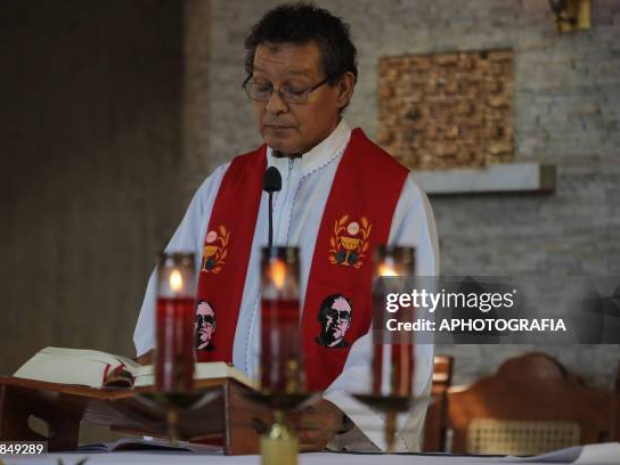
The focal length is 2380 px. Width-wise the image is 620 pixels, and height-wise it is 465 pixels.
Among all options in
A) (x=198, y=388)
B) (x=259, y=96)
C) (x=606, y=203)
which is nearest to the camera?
(x=198, y=388)

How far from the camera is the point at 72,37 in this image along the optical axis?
1417cm

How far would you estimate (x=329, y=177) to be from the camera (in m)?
6.75

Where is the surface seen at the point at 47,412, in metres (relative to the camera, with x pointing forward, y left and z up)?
(5.08, 0.56, -0.38)

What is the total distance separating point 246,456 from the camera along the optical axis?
15.2 ft

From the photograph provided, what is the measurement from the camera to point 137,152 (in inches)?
575

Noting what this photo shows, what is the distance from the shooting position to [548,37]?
12.4 m

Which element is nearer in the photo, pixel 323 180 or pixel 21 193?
pixel 323 180

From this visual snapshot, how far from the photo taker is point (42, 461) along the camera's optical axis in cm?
449

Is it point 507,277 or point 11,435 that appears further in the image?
point 507,277

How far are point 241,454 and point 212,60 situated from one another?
30.5 feet

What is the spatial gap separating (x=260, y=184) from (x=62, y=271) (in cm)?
731

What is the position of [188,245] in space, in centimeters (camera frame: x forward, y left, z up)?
(683, 35, -4)

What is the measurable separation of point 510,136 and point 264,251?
913 cm

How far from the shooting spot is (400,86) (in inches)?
504

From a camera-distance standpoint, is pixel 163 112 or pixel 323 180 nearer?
pixel 323 180

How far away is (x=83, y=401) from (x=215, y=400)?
1.32ft

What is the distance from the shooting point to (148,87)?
1469cm

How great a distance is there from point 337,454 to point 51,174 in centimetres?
911

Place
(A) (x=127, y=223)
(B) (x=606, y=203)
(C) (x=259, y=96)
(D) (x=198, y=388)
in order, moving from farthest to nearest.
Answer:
(A) (x=127, y=223) > (B) (x=606, y=203) > (C) (x=259, y=96) > (D) (x=198, y=388)

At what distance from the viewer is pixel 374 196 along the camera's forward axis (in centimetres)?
668

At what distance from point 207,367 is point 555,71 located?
7945 mm

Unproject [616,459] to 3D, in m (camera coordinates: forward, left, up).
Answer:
(4.05, -0.52, -0.39)
